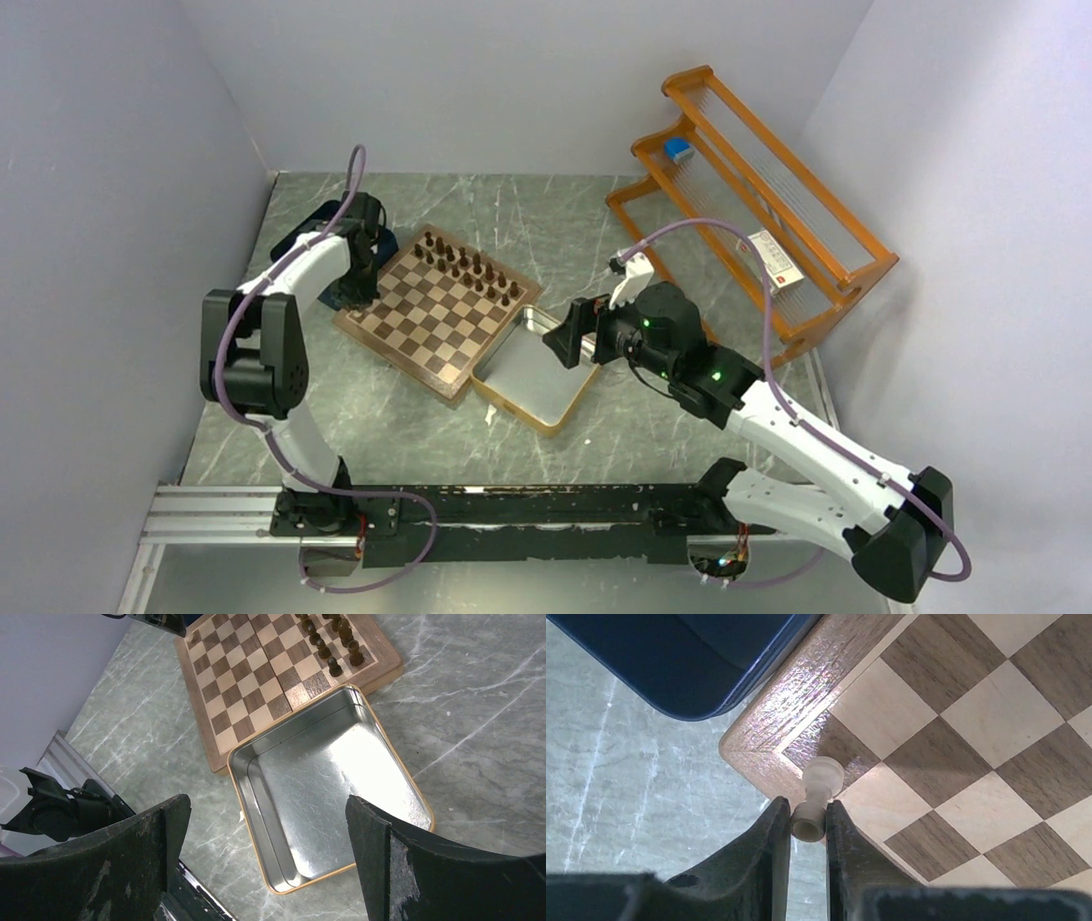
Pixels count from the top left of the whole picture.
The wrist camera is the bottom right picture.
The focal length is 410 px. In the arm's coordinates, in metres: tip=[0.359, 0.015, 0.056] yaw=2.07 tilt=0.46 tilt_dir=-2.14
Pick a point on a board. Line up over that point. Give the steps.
Board: at (829, 637)
Going straight down, the gripper lands at: (811, 803)
Gap right in the picture: about 0.001 m
Gap up in the picture: about 0.056 m
Picture right, in the arm's axes = (cos(yaw), sin(yaw)) = (cos(2.07), sin(2.07)) = (-0.479, 0.878)
Picture up, in the arm's axes = (-sin(yaw), cos(yaw)) = (-0.878, -0.479)
Move = gap right * picture right + gap up * picture up = 0.001 * (-0.479, 0.878) + 0.056 * (-0.878, -0.479) = (-0.050, -0.026) m
Goal = tip + move = (0.359, 0.015) + (-0.050, -0.026) = (0.309, -0.011) m
Length of the move = sqrt((-0.050)^2 + (-0.026)^2) = 0.056 m
Already lined up (within 0.02 m)? 0.056 >= 0.02, so no
